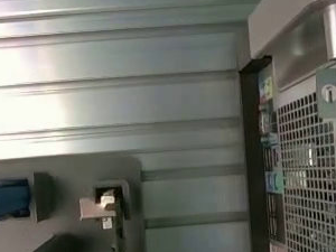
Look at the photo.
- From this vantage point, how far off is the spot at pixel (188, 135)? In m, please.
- It's about 0.370 meters away.
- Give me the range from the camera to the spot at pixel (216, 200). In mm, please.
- 365 millimeters from the camera.
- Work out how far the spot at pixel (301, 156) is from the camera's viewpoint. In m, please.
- Roughly 0.278 meters.
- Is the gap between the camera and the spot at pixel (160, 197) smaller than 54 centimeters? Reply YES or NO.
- YES.
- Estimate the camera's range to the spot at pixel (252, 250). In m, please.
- Approximately 0.350 meters.
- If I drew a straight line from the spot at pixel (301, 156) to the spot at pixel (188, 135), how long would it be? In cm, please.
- 11.3 centimeters or so.
